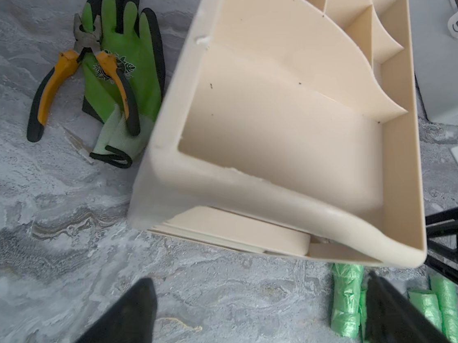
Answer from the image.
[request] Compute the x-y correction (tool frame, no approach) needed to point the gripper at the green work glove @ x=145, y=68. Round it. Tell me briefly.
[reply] Just 0.16 m to the left and 0.00 m up.
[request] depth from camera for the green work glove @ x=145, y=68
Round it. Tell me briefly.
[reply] It's about 0.36 m away.
